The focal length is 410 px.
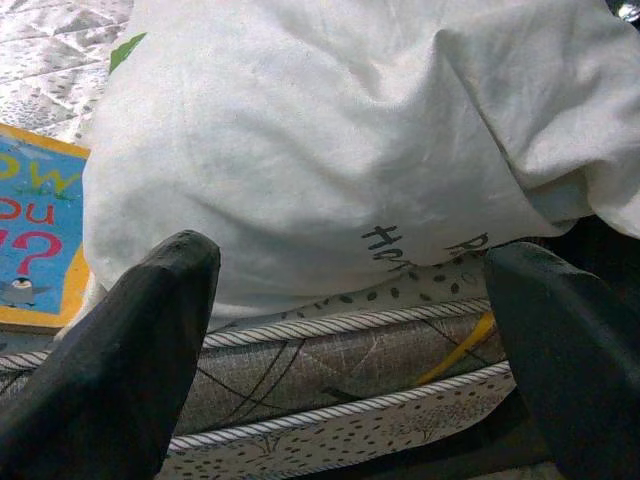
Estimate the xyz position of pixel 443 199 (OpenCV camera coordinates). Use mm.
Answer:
(59, -17, 193)

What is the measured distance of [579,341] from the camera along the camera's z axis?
66 mm

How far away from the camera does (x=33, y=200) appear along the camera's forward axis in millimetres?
294

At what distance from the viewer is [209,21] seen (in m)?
0.23

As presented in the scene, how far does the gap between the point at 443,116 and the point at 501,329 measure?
0.11 metres

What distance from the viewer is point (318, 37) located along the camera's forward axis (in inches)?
7.78

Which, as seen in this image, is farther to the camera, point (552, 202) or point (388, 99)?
point (552, 202)

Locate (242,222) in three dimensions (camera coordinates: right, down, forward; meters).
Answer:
(-0.038, -0.006, 0.201)

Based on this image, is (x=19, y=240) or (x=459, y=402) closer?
(x=19, y=240)

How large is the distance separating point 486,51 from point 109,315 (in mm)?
181

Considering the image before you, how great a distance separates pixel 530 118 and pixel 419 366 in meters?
0.17

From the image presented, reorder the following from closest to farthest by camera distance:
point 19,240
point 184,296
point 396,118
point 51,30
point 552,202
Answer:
point 184,296
point 396,118
point 552,202
point 19,240
point 51,30

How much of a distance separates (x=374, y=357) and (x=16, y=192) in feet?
0.92

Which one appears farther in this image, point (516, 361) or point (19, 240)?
point (19, 240)

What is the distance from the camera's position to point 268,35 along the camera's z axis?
205 millimetres

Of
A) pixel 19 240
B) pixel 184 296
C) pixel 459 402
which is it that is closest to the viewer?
pixel 184 296

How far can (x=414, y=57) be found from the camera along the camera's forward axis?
17.9 centimetres

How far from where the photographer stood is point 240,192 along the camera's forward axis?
19.6 centimetres

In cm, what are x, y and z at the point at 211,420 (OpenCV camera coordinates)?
(-6.8, 11.7, 25.7)

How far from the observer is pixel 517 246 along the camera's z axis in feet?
0.32

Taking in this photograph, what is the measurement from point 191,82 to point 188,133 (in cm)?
2.9

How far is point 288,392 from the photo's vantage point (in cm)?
26.1

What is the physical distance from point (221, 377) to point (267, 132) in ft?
0.49
